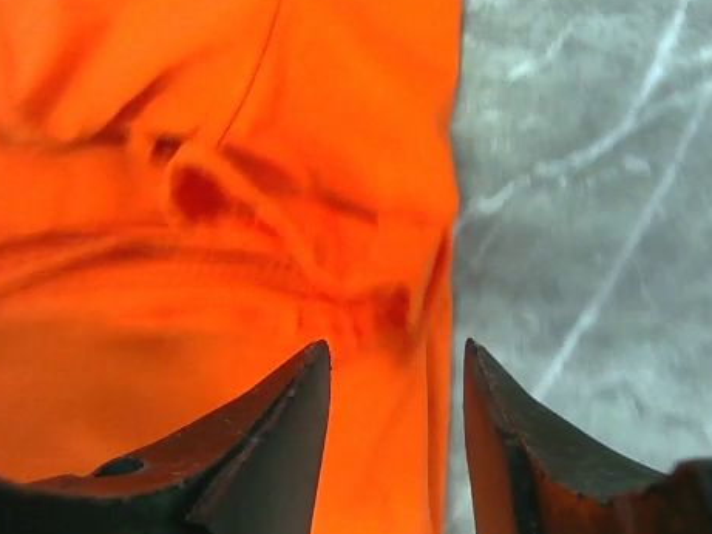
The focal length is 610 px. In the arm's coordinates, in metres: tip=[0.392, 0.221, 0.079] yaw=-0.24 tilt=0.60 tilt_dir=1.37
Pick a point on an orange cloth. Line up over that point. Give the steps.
Orange cloth: pixel (181, 176)
Where the gripper would land: (404, 298)
Gap right in the picture ~ -0.067 m
Gap up in the picture ~ 0.039 m
Picture right, in the arm's axes = (cos(yaw), sin(yaw)) = (cos(-0.24), sin(-0.24)) = (0.971, -0.238)
Picture up, in the arm's axes = (-sin(yaw), cos(yaw)) = (0.238, 0.971)
Move = gap right * picture right + gap up * picture up = -0.067 * (0.971, -0.238) + 0.039 * (0.238, 0.971) = (-0.056, 0.054) m
Goal = tip + move = (0.392, 0.221) + (-0.056, 0.054) = (0.336, 0.275) m
Distance to move = sqrt((-0.056)**2 + 0.054**2) = 0.078 m
Already lined up (within 0.02 m)? 0.078 >= 0.02, so no
